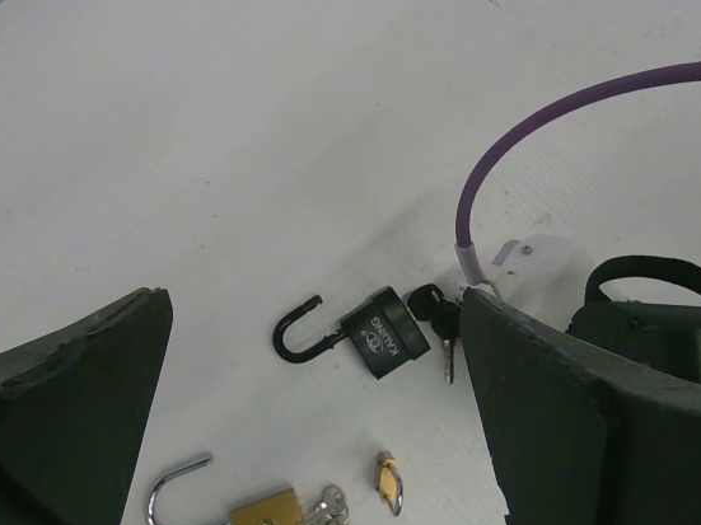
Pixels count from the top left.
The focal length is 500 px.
From the black padlock at (381, 328), the jaws are off to the left as seen in the photo.
compared to the black padlock at (381, 328), the brass padlock at (274, 516) is more to the left in this shot.
Sliding the brass padlock at (274, 516) over to the black padlock at (381, 328) would move it in the image in this vertical direction: up.
